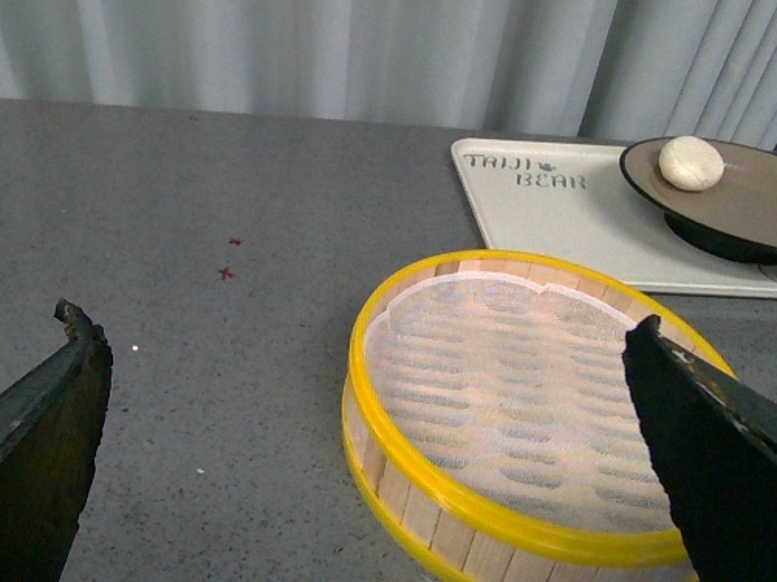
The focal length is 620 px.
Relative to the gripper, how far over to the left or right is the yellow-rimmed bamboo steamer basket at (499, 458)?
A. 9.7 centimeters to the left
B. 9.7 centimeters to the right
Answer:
B
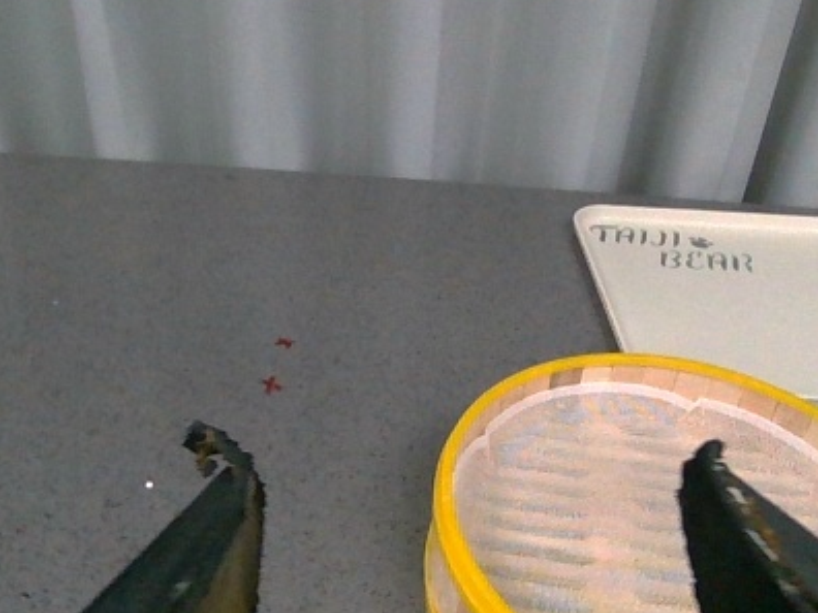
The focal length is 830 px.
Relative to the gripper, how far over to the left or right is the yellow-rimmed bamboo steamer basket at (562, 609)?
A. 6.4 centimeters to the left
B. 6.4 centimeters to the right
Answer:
B
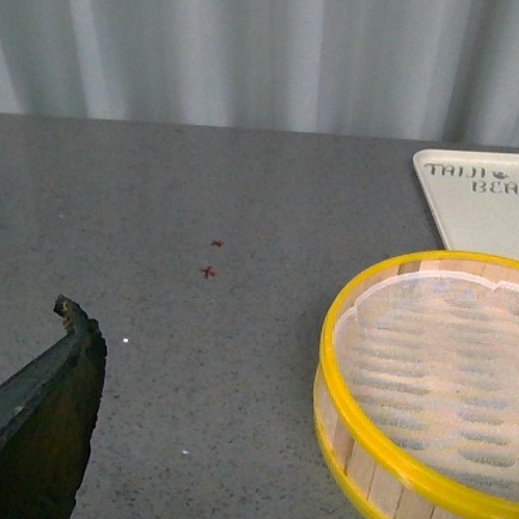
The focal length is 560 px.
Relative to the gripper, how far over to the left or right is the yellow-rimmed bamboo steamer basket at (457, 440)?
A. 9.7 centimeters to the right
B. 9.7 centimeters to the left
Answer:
A
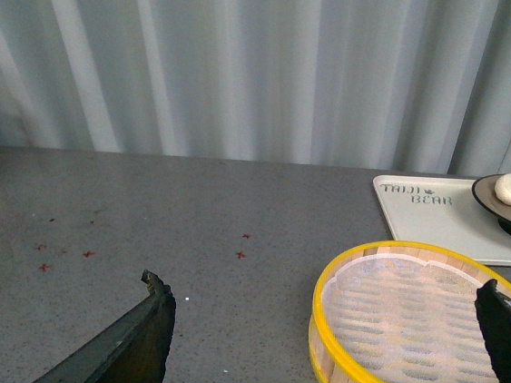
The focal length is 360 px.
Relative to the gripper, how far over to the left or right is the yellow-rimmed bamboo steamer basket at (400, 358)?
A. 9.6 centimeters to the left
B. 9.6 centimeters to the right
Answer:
B
